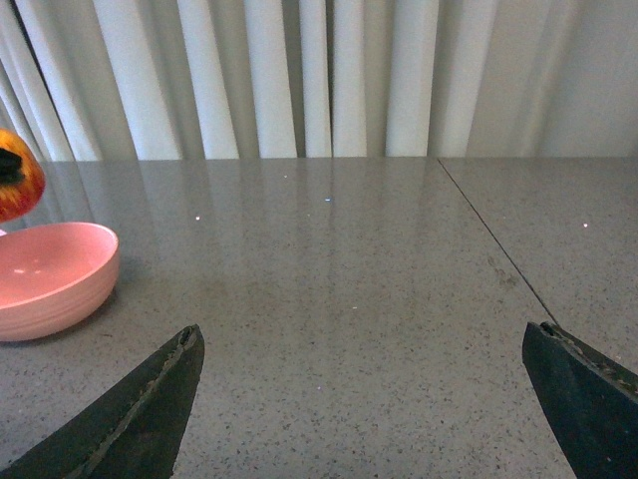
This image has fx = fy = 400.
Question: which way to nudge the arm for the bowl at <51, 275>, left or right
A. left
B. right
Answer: A.

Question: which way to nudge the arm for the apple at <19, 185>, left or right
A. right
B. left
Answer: B.

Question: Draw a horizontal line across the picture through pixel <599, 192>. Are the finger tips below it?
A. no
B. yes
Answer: B.

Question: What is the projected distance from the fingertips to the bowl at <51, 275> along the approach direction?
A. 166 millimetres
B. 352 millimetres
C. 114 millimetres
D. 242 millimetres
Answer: D.

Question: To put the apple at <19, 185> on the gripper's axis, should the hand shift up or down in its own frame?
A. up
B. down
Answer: B.

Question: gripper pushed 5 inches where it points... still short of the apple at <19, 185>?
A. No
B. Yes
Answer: B.

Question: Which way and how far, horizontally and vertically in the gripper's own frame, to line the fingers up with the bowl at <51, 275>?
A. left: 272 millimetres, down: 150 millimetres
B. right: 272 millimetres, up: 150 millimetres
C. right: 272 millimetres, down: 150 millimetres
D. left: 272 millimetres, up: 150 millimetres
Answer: A.

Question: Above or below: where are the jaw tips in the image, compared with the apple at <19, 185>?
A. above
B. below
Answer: B.

